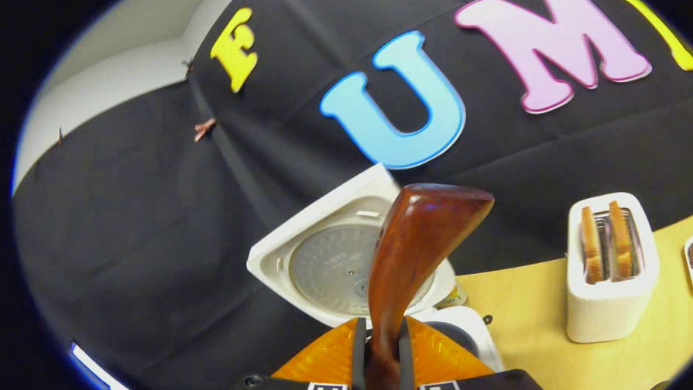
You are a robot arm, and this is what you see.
Measured from the camera, pixel (265, 161) is 0.679 meters away.
The Euclidean distance from pixel (265, 161) to the wooden spoon located at (409, 264) measures 0.656 meters.
Taking depth into account, pixel (480, 266) and pixel (516, 220) are 0.187 meters apart.
The z-distance from the camera to pixel (382, 18) is 0.416 meters.
Pixel (499, 329) and pixel (255, 344) sit about 0.974 meters from each other.
In this photo, of pixel (437, 220) and pixel (516, 220), the one closer to the camera is pixel (437, 220).
Measured from the camera, pixel (480, 266) sits behind the wooden spoon located at (409, 264) by 0.493 meters.
The depth of pixel (255, 344) is 0.847 meters.
